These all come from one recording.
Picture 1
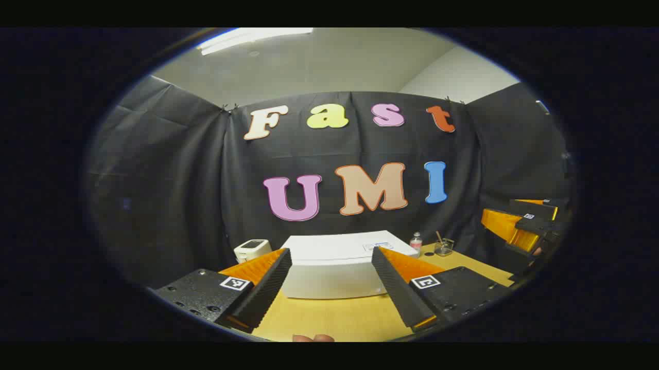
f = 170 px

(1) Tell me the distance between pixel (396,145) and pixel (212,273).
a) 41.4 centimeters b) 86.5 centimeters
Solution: b)
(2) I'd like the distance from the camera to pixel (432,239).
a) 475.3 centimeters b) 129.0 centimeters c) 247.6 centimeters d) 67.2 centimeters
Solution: d)
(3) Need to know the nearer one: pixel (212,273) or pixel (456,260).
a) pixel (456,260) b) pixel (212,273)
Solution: b)
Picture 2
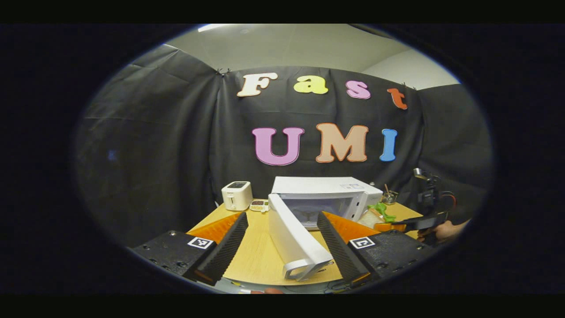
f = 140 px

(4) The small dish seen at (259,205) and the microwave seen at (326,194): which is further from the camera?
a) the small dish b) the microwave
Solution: a)
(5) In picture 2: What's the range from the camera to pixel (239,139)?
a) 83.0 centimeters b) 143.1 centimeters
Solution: a)
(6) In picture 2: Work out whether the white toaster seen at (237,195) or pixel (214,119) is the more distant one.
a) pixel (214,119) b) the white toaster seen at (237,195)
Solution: a)
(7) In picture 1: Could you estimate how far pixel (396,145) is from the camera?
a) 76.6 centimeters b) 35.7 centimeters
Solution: a)
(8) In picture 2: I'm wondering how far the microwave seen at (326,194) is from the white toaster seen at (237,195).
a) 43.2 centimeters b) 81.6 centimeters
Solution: a)
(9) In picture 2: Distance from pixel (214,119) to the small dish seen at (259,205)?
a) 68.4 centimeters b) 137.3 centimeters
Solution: a)
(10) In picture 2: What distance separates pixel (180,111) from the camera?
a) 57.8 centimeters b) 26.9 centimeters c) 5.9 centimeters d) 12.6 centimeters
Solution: a)
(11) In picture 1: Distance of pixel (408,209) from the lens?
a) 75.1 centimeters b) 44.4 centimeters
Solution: a)
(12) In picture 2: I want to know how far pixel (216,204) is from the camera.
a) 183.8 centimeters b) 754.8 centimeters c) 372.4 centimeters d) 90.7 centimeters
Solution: d)
